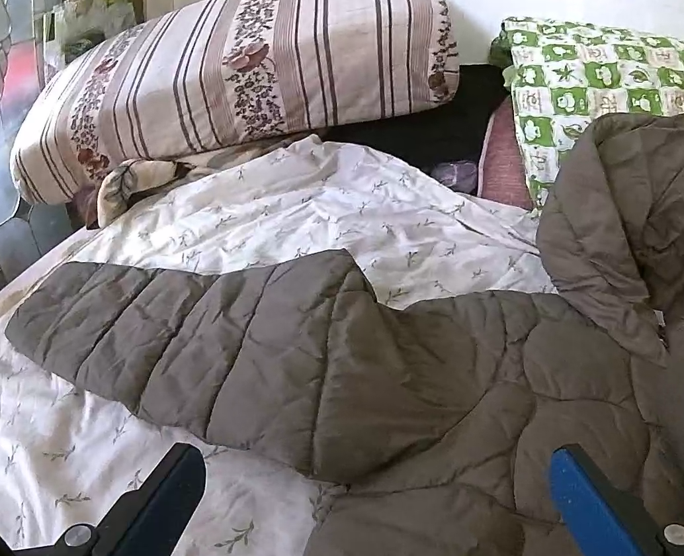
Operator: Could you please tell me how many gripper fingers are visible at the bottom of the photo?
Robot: Two gripper fingers are visible.
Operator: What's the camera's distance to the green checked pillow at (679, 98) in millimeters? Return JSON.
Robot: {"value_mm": 321}
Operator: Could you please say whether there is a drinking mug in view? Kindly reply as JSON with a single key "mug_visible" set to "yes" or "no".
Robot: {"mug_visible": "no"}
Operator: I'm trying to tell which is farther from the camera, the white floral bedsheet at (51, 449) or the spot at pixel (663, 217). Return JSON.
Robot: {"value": "spot at pixel (663, 217)"}
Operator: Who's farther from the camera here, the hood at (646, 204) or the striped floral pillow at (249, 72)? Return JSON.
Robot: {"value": "striped floral pillow"}
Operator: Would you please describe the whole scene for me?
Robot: A grey-brown quilted garment is spread out on a white sheet with a small leafy print. Behind it are a striped floral pillow and a green and white checked one. The lower corners show parts of the gripper.
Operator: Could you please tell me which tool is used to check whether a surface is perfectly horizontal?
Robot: A spirit level
